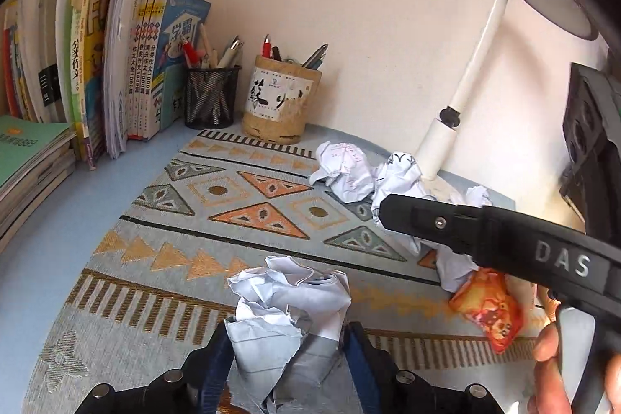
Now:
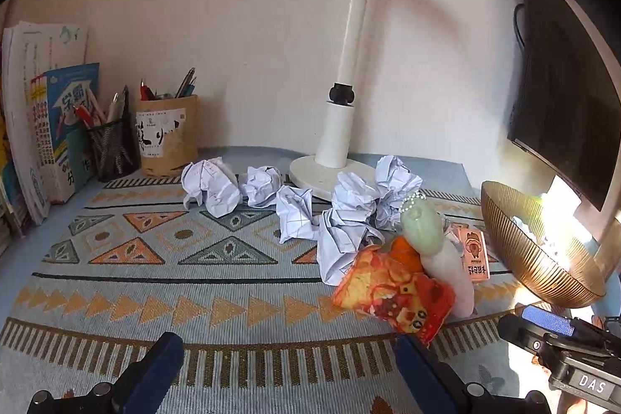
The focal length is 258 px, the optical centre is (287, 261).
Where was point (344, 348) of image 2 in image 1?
[459, 343]
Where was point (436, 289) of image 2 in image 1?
[517, 310]
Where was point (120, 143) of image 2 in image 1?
[222, 93]
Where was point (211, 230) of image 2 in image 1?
[344, 214]
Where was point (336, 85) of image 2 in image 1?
[448, 107]
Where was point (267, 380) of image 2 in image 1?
[419, 363]
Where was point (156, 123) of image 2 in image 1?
[281, 86]
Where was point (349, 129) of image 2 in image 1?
[447, 150]
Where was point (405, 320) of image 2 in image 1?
[498, 328]
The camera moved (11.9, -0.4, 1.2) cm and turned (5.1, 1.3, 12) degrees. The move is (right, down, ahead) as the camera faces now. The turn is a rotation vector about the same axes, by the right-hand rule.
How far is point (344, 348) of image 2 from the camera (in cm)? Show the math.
Match in image 1: (459, 343)
Lens distortion: too large to triangulate
Depth by eye ≈ 16.4 cm
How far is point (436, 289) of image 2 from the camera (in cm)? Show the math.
Match in image 1: (517, 310)
Lens distortion: too large to triangulate
Depth by eye ≈ 15.7 cm
